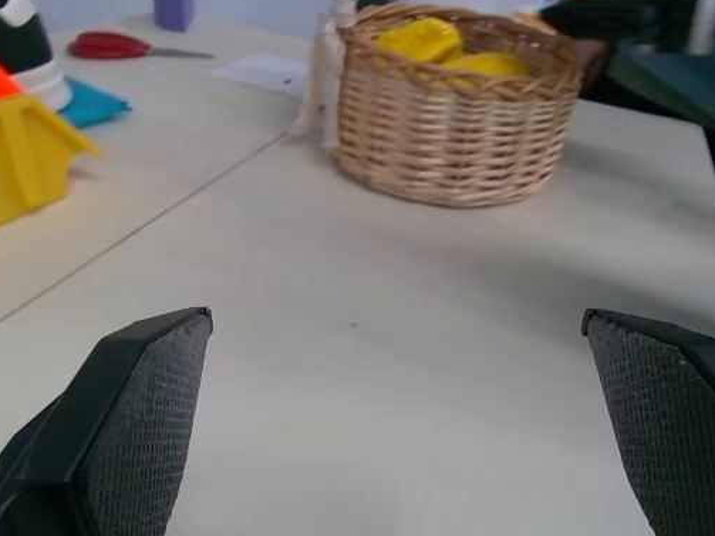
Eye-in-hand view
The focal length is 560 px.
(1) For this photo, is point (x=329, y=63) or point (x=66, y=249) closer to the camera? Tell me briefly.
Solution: Closer: point (x=66, y=249)
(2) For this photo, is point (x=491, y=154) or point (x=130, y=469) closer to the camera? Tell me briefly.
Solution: Closer: point (x=130, y=469)
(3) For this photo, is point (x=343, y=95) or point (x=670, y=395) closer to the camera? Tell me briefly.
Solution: Closer: point (x=670, y=395)
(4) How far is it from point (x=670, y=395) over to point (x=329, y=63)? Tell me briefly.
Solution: 40.4 cm
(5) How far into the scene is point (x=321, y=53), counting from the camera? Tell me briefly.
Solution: Close to 44.2 cm.
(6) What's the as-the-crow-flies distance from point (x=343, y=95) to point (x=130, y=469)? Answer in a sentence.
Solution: It's about 39.2 cm.
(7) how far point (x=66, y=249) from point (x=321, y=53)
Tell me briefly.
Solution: About 24.1 cm apart.
